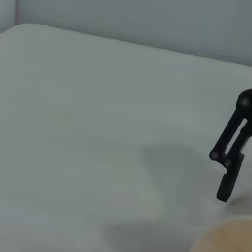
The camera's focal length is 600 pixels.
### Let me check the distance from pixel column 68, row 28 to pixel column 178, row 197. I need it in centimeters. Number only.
49.2

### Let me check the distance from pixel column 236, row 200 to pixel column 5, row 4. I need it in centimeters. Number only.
52.9

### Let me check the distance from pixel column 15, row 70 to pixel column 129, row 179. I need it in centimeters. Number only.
28.6

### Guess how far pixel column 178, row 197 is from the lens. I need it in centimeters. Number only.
51.9

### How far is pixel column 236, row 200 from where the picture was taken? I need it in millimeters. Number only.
534

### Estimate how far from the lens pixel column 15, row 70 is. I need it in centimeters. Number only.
74.9

